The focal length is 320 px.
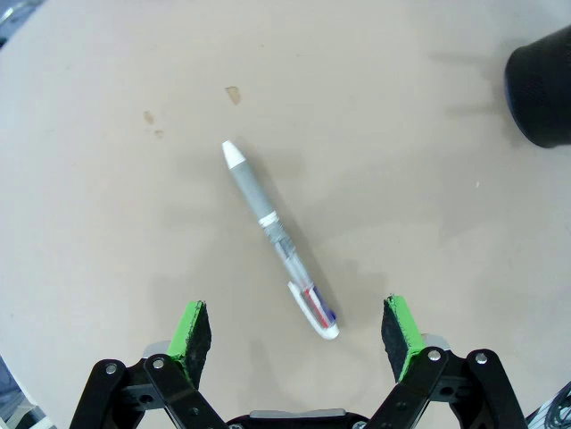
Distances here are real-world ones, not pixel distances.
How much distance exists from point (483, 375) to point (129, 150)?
8.74 inches

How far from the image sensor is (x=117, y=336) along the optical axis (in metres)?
0.215

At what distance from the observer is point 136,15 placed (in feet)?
0.586

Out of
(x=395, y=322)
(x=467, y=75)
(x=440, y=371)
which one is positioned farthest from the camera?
(x=467, y=75)

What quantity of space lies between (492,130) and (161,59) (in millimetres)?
227

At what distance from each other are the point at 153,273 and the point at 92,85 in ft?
0.462

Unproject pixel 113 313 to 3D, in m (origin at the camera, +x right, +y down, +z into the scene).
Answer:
(-0.129, 0.070, 0.212)

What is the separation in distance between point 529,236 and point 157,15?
311mm

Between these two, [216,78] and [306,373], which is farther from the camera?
[306,373]

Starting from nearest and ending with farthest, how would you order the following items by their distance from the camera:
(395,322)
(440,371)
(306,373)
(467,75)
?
1. (440,371)
2. (395,322)
3. (467,75)
4. (306,373)

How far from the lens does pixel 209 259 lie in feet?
0.664

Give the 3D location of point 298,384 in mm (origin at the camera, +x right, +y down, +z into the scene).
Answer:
(10, 121, 216)

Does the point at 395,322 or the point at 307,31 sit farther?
the point at 307,31

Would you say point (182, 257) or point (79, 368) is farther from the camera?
point (79, 368)

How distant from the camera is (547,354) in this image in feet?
0.686

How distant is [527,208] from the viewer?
19.0 cm

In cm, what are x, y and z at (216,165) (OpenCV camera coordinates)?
(-4.2, -3.3, 19.3)

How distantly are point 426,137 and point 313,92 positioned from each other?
0.076m

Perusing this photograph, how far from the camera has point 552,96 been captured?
13.1 cm

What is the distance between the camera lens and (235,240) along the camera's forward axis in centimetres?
20.0

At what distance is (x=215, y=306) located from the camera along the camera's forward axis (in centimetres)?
20.8

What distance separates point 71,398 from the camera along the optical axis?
0.232 m

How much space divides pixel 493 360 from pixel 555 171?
189 millimetres
